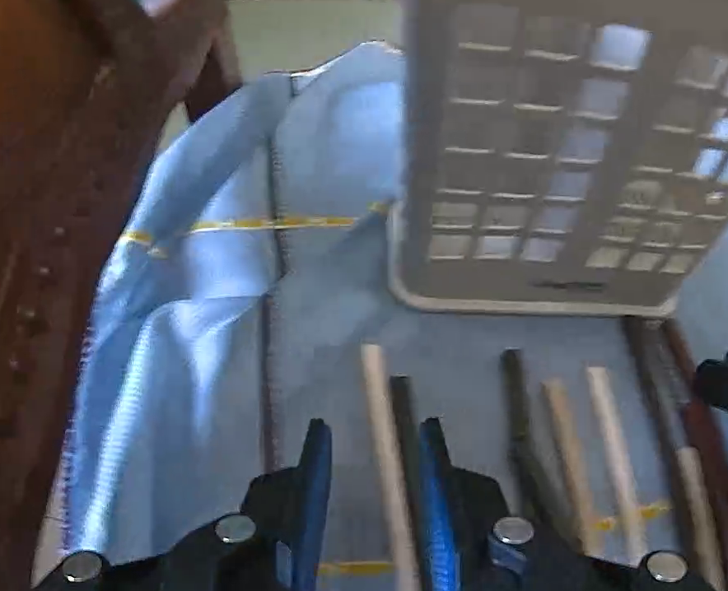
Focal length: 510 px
What is the distance between the camera and the spot at (637, 204)?
A. 45 mm
B. 116 mm
C. 186 mm
D. 72 mm
C.
Give me the direct distance from the spot at (494, 341) to the spot at (657, 449).
A. 92 mm
B. 176 mm
A.
Can you tell how far the spot at (115, 324) is from the camera?
A. 210 mm
B. 306 mm
A.
Report the depth value at the spot at (98, 532).
A. 745 mm
B. 343 mm
C. 1618 mm
D. 158 mm
D.
